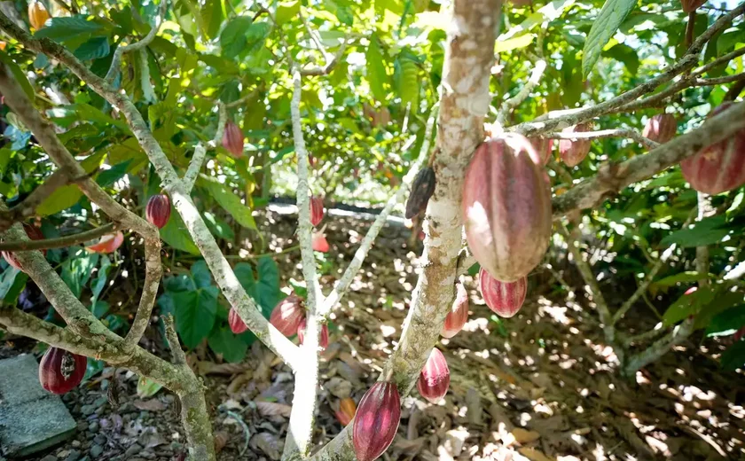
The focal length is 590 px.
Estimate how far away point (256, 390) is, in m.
2.54
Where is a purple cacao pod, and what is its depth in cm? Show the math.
Position in the image: (506, 207)
Endpoints: (503, 136), (510, 281)
Size in the image = √((510 - 503)² + (281 - 136)²) = 145 px
Real size ≈ 19.1 cm
Depth = focal length × real size / size in the image = 590 × 19.1 / 145 = 77.7 cm
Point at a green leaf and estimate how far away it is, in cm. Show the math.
Position in the image: (195, 314)
Endpoints: (187, 347), (202, 288)
Size in the image = √((202 - 187)² + (347 - 288)²) = 61 px
Real size ≈ 22.7 cm
Depth = focal length × real size / size in the image = 590 × 22.7 / 61 = 219.6 cm
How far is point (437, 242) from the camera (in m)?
0.93
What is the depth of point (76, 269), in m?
2.26
